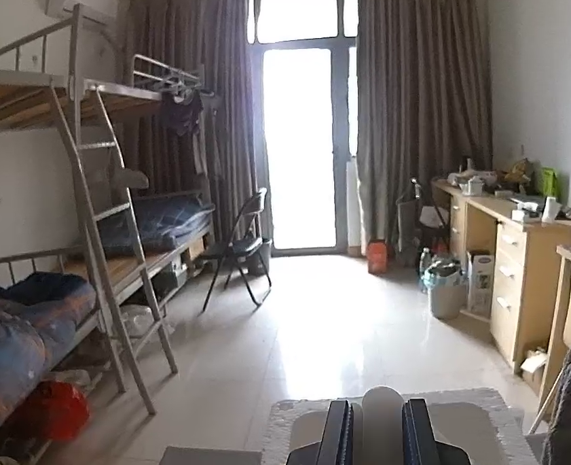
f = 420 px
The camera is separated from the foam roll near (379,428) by 0.1 m.
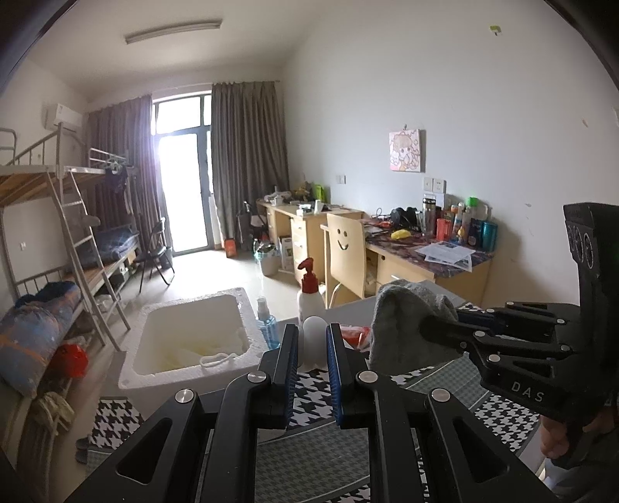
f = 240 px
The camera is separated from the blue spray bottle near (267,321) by 0.4 m.
